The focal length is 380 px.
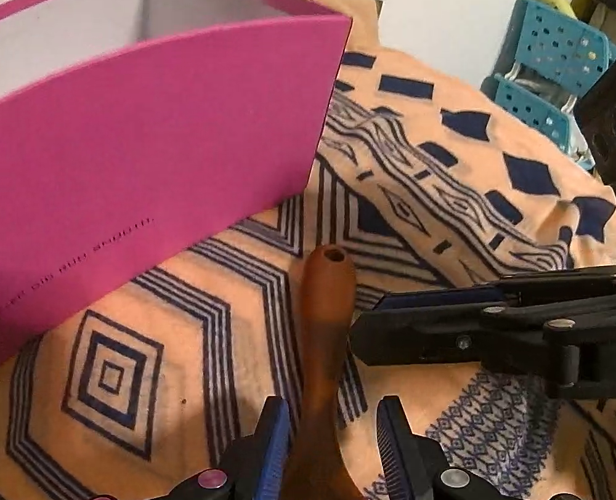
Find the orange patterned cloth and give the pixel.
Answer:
(454, 197)

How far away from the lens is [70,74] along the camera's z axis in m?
0.08

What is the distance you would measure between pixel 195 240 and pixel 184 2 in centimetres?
19.3

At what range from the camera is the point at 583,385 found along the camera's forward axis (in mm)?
65

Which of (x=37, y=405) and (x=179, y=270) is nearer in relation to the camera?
(x=37, y=405)

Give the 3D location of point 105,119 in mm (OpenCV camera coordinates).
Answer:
(-64, -44, 104)

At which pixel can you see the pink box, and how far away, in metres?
[84,172], 0.111 metres

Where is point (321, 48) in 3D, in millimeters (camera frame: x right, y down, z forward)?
(4, -87, 146)

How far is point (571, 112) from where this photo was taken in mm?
650

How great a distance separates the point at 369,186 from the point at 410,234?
0.04 meters

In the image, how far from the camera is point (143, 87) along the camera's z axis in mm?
107

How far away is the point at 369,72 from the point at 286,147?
24.8 centimetres

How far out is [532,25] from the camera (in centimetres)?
61.9

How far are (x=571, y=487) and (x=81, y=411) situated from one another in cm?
21.6

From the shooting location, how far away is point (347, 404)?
0.14m

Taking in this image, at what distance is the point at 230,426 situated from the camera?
0.13 meters

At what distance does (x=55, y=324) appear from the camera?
14.2cm

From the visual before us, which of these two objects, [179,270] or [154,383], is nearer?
[154,383]

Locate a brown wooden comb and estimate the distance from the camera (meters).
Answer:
(324, 344), 0.144 meters
